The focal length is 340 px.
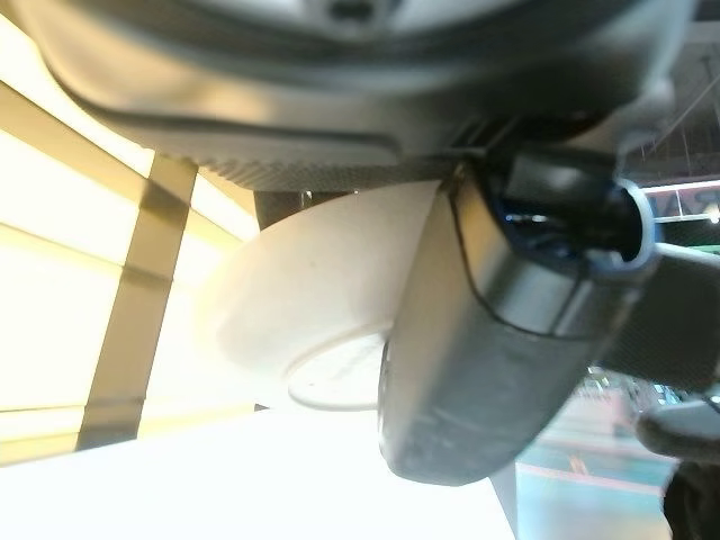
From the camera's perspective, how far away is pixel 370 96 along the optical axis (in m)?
0.06

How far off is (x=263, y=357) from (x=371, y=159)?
72 mm

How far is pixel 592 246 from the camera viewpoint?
0.06 metres

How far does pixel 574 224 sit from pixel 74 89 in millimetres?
86

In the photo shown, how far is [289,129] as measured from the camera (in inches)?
2.52

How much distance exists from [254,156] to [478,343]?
0.06 metres

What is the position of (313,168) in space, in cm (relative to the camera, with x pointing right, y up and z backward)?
(-1.4, 2.7, -7.8)

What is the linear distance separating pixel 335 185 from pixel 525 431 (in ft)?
0.24

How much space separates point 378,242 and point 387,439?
0.195 ft

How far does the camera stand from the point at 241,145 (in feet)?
0.22

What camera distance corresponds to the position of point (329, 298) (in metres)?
0.10

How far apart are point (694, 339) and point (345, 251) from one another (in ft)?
0.49

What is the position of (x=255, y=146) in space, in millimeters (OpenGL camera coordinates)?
(-24, 28, -68)

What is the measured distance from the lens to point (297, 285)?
100 mm

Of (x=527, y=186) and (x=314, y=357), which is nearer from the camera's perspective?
(x=527, y=186)

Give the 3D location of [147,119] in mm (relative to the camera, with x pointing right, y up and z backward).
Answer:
(-40, 29, -60)

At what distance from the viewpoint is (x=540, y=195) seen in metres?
0.06

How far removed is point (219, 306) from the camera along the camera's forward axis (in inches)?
4.10

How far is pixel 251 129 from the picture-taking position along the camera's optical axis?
64mm

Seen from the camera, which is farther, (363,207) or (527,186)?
(363,207)
